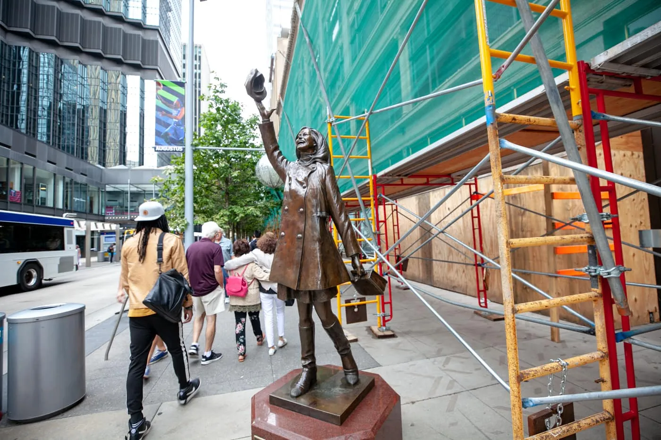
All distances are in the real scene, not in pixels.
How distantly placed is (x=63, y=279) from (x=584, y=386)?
1931 cm

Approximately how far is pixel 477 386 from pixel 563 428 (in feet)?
6.08

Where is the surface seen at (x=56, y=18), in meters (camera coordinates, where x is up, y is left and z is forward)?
(22.59, 30.64, 35.91)

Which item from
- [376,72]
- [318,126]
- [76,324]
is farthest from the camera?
[318,126]

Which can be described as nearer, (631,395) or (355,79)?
(631,395)

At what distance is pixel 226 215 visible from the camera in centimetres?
1028

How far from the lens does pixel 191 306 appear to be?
3.06 m

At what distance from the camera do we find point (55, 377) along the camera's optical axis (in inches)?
119

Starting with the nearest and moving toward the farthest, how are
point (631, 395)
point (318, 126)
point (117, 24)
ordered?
1. point (631, 395)
2. point (318, 126)
3. point (117, 24)

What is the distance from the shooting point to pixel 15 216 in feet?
34.8

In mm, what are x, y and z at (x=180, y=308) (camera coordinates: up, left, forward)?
(-751, 1272, 2717)

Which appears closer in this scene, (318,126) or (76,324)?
(76,324)

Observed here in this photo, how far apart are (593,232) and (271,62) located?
114 feet

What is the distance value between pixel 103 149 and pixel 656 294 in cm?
5436

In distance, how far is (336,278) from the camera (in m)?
2.31

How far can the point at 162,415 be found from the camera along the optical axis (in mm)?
2955

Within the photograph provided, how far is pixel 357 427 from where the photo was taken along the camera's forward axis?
1.92m

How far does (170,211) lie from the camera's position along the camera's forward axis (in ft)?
33.6

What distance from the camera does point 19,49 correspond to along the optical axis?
29.5m

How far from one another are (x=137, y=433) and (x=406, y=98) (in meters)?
4.39

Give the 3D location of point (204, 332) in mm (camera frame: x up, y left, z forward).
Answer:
(-2001, 2231, 5695)

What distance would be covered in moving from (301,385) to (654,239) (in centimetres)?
260

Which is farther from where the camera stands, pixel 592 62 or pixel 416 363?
pixel 416 363
